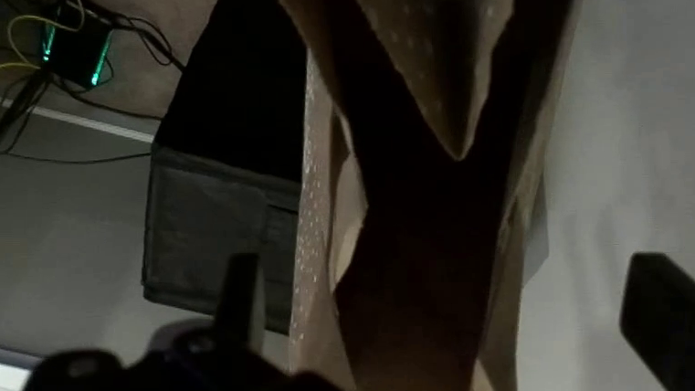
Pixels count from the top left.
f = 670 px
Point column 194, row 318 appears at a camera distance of 1.66 m.
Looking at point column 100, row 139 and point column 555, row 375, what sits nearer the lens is point column 555, row 375.
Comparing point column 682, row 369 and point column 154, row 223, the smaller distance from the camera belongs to point column 682, row 369.
